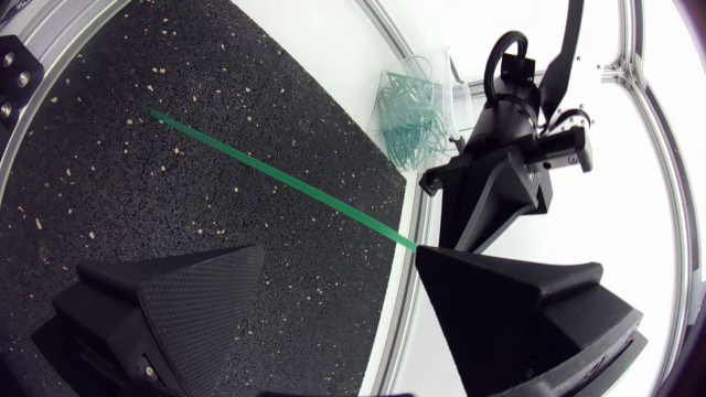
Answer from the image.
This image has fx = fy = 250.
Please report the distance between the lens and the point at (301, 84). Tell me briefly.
It's roughly 33.3 centimeters from the lens.
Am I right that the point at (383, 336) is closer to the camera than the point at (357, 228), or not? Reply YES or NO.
NO
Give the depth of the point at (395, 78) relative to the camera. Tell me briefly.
It's 51.0 centimeters away.
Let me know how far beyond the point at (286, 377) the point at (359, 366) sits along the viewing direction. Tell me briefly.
12.0 centimeters behind.
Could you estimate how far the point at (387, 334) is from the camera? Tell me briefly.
I'd estimate 48.8 centimeters.
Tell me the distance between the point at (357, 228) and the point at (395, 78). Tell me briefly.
Estimated: 33.7 centimeters.
